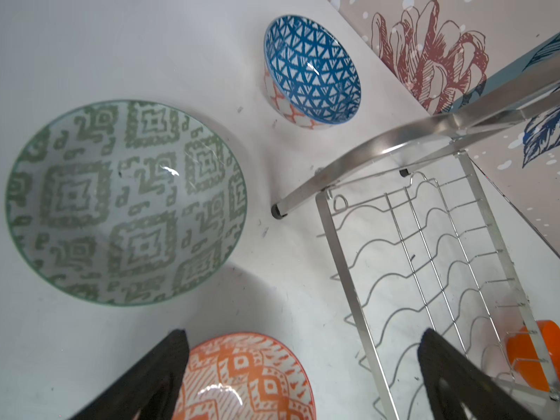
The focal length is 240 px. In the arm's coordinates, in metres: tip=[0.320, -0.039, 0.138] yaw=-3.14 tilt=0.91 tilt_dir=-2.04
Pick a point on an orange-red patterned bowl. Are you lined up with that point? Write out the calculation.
Orange-red patterned bowl: pixel (245, 379)
Going straight down, the gripper lands at: (223, 313)
Error right in the image ≈ 0.021 m
Error up in the image ≈ -0.046 m
Image right, in the arm's axes = (cos(yaw), sin(yaw)) = (cos(-3.14), sin(-3.14)) = (-1.000, -0.002)
Image up, in the arm's axes = (-sin(yaw), cos(yaw)) = (0.002, -1.000)
Move = error right × image right + error up × image up = 0.021 × (-1.000, -0.002) + (-0.046) × (0.002, -1.000) = (-0.021, 0.046) m
Target = tip + move = (0.320, -0.039) + (-0.021, 0.046) = (0.299, 0.007) m
Length of the move = √((-0.021)² + 0.046²) = 0.051 m
Lined up (within 0.02 m)? 0.051 ≥ 0.02, so no
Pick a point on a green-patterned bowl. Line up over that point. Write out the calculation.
Green-patterned bowl: pixel (126, 193)
Going straight down, the gripper lands at: (223, 313)
Error right in the image ≈ -0.081 m
Error up in the image ≈ 0.081 m
Image right, in the arm's axes = (cos(yaw), sin(yaw)) = (cos(-3.14), sin(-3.14)) = (-1.000, -0.002)
Image up, in the arm's axes = (-sin(yaw), cos(yaw)) = (0.002, -1.000)
Move = error right × image right + error up × image up = -0.081 × (-1.000, -0.002) + 0.081 × (0.002, -1.000) = (0.081, -0.081) m
Target = tip + move = (0.320, -0.039) + (0.081, -0.081) = (0.401, -0.120) m
Length of the move = √(0.081² + (-0.081)²) = 0.115 m
Lined up to begin with (within 0.02 m)? 0.115 ≥ 0.02, so no
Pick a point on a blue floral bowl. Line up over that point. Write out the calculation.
Blue floral bowl: pixel (313, 88)
Going straight down, the gripper lands at: (223, 313)
Error right in the image ≈ 0.081 m
Error up in the image ≈ 0.239 m
Image right, in the arm's axes = (cos(yaw), sin(yaw)) = (cos(-3.14), sin(-3.14)) = (-1.000, -0.002)
Image up, in the arm's axes = (-sin(yaw), cos(yaw)) = (0.002, -1.000)
Move = error right × image right + error up × image up = 0.081 × (-1.000, -0.002) + 0.239 × (0.002, -1.000) = (-0.081, -0.239) m
Target = tip + move = (0.320, -0.039) + (-0.081, -0.239) = (0.239, -0.278) m
Length of the move = √((-0.081)² + (-0.239)²) = 0.252 m
Lined up to begin with (within 0.02 m)? 0.252 ≥ 0.02, so no
